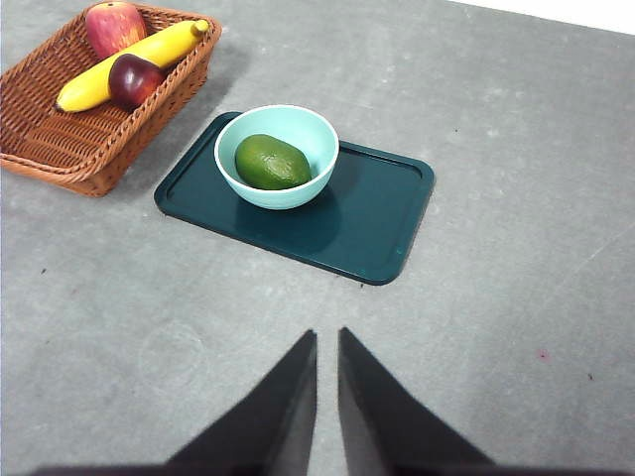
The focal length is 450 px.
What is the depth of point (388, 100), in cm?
56.2
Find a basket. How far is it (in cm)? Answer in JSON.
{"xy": [60, 139], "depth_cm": 52.1}
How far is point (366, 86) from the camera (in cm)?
57.9
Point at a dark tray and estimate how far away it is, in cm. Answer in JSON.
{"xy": [377, 233], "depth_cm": 44.0}
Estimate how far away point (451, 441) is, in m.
0.071
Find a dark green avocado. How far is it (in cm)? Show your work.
Pixel: (270, 164)
Edges: (235, 162), (308, 162)
Size in the image = 308 - 235 = 73 px
Actual size ≈ 7.3 cm
Depth = focal length · actual size / size in the image = 450 · 7.3 / 73 = 45.0 cm
